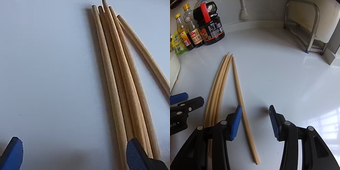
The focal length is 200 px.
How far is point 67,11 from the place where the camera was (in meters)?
0.191

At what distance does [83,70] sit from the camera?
0.536 ft

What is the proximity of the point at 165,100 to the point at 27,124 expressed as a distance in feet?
0.389

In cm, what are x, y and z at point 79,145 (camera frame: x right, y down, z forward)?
(-0.4, 4.3, 13.6)

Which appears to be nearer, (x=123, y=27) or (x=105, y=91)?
(x=105, y=91)

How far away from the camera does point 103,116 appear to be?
150 mm

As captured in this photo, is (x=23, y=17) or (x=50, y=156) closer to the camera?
(x=50, y=156)

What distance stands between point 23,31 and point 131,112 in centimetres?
11.7

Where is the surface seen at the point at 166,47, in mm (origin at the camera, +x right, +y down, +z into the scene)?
(87, -40, 196)

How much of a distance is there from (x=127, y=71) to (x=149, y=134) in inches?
2.14

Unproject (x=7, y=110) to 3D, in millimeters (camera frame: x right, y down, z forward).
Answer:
(-57, 19, 137)

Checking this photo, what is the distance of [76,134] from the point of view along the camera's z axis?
0.458ft

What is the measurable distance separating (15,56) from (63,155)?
89mm

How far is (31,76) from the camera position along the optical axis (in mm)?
153

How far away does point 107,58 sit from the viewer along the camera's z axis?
0.550ft

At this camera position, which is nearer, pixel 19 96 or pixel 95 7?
pixel 19 96

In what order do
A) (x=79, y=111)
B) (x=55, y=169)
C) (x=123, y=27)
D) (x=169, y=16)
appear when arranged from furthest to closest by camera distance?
1. (x=169, y=16)
2. (x=123, y=27)
3. (x=79, y=111)
4. (x=55, y=169)

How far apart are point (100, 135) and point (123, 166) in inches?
1.13

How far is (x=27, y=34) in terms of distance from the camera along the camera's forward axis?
0.169 m

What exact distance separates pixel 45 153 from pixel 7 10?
141 millimetres

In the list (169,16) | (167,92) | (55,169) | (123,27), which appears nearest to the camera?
(55,169)

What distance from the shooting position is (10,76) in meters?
0.149

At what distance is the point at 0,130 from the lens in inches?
5.10
